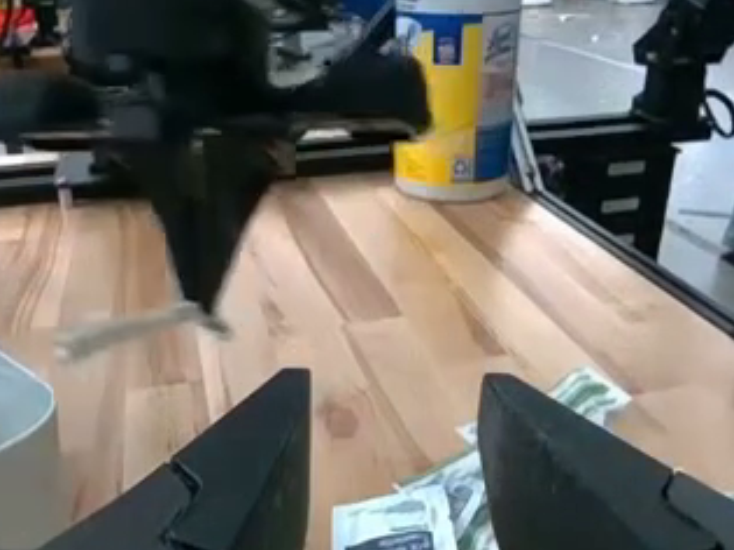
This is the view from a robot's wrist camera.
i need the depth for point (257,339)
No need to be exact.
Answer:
Estimated at 46 cm.
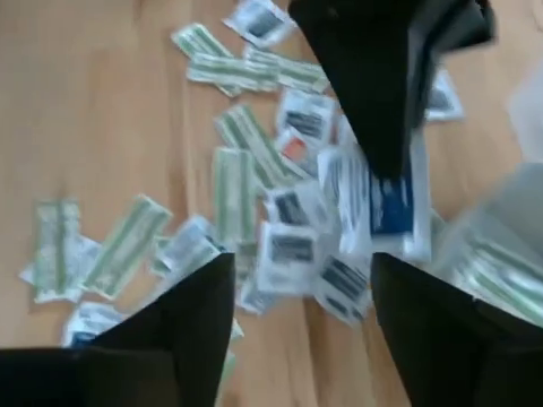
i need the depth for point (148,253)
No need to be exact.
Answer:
Estimated at 30 cm.
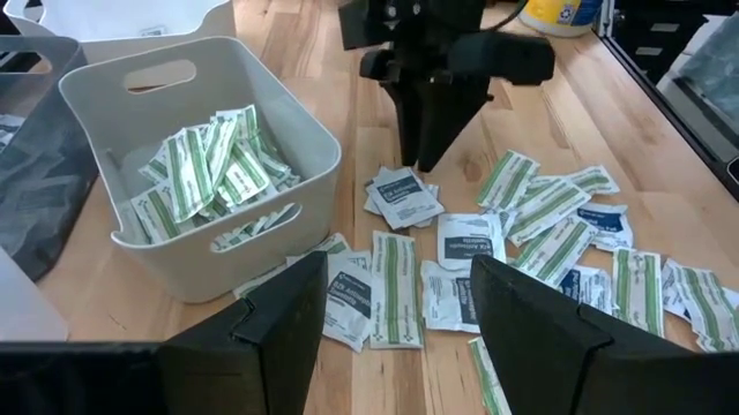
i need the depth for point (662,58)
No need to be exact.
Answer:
Estimated at 67 cm.
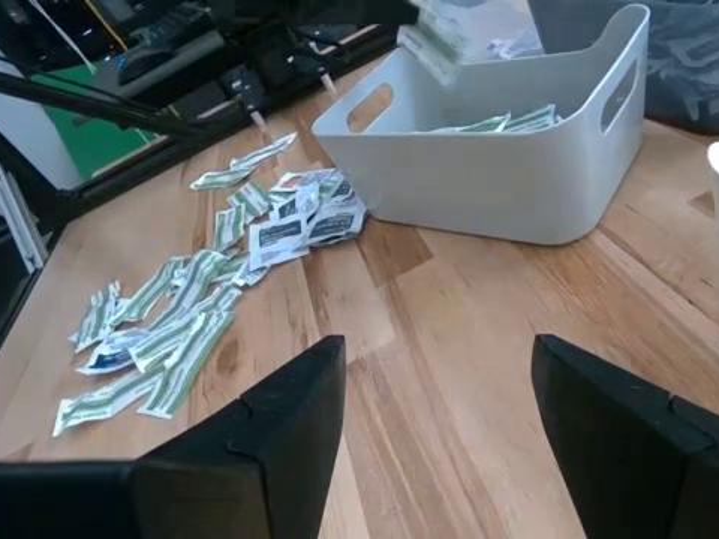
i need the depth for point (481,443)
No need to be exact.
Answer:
Estimated at 21 cm.
